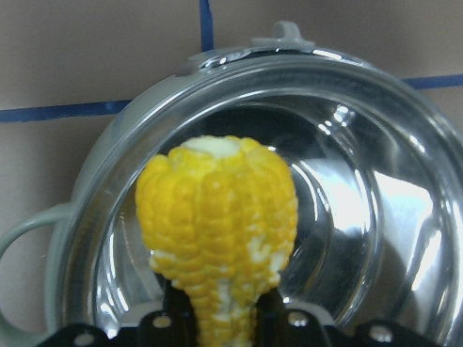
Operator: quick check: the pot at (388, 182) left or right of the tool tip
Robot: Right.
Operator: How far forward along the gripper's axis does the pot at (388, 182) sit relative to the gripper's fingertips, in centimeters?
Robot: ~12.2 cm.
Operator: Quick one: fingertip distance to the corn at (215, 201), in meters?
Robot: ~0.055 m.
